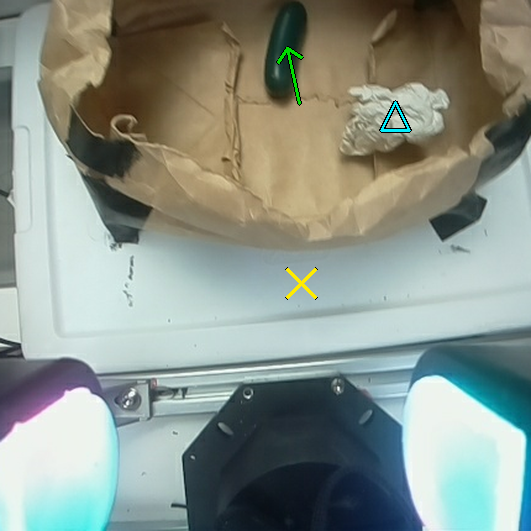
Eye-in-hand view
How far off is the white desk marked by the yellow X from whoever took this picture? around 28.1 centimetres
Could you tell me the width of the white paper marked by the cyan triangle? around 3.4 centimetres
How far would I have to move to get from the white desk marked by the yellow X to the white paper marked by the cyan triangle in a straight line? around 12.3 centimetres
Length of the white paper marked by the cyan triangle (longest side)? around 5.6 centimetres
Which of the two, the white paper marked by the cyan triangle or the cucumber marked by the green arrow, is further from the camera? the cucumber
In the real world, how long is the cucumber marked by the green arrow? around 7.3 centimetres
